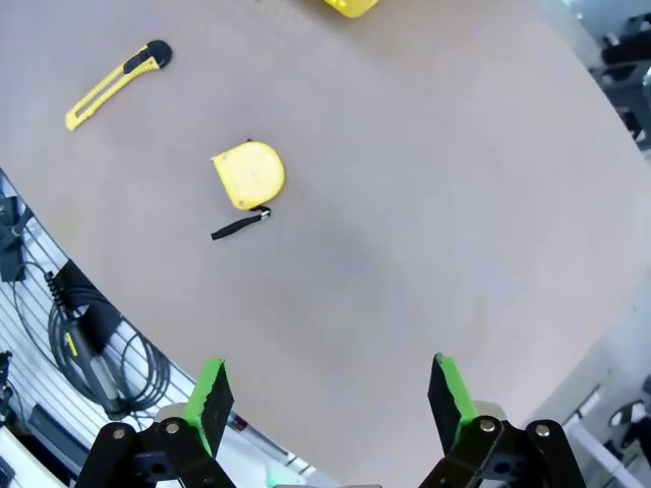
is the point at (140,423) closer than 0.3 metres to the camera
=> no
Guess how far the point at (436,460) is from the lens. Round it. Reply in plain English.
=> 0.41 metres from the camera.
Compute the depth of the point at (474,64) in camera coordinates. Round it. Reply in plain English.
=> Its depth is about 0.33 metres.
